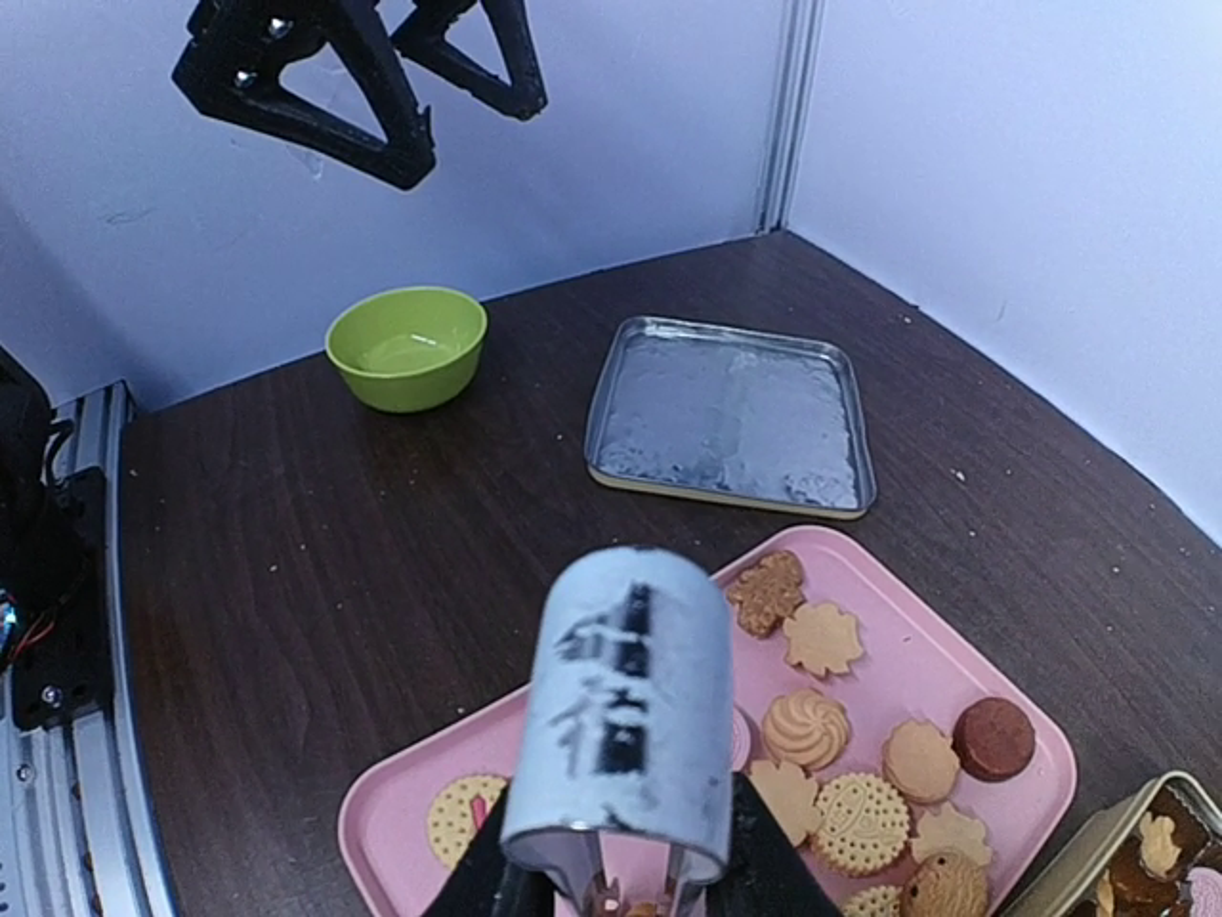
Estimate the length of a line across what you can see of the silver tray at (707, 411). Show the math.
Real size: about 19.3 cm
Opposite edges: (593, 395), (864, 435)
Size in pixels = sqrt((864 - 593)^2 + (435 - 395)^2) = 274 px
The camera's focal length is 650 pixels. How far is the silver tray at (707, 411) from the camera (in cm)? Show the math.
Depth = focal length * real size / size in pixels = 650 * 19.3 / 274 = 45.8 cm
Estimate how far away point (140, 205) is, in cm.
37.7
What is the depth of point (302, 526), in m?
0.355
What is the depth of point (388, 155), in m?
0.166
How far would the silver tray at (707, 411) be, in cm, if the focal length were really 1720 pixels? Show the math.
Depth = focal length * real size / size in pixels = 1720 * 19.3 / 274 = 121.2 cm
